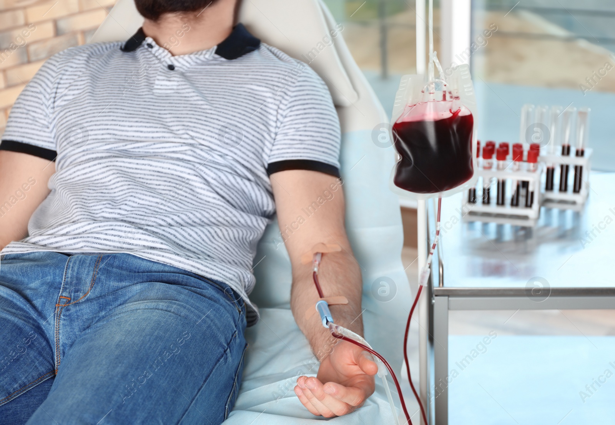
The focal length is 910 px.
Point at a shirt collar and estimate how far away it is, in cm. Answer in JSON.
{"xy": [223, 49], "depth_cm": 180.9}
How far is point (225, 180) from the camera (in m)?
1.68
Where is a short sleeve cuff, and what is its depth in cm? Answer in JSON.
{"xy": [303, 166], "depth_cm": 167.9}
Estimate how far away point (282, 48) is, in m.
1.90
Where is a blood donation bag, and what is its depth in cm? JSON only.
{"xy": [434, 135], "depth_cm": 119.0}
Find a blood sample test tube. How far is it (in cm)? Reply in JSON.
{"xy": [580, 146], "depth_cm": 178.6}
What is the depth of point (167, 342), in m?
1.40
